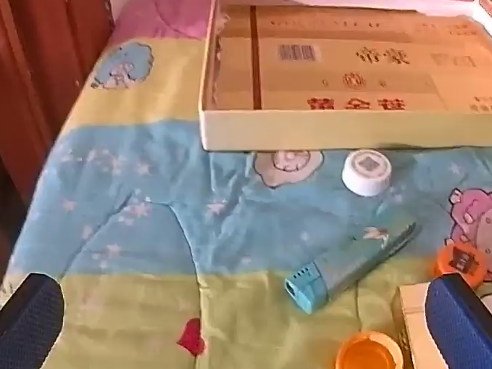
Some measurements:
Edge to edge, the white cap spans 3 centimeters.
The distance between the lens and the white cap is 27 centimeters.
